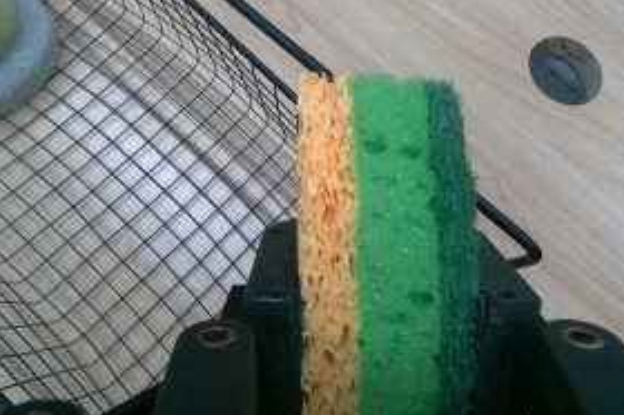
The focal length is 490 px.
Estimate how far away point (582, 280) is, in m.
0.267
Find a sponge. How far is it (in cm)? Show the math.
Pixel: (388, 239)
Opposite edges: (301, 284), (478, 284)
Size in the image = 478 - 301 = 177 px
Physical size ≈ 2.7 cm
Depth = focal length · physical size / size in the image = 490 · 2.7 / 177 = 7.5 cm
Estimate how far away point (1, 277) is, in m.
0.228
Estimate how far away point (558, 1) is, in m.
0.316
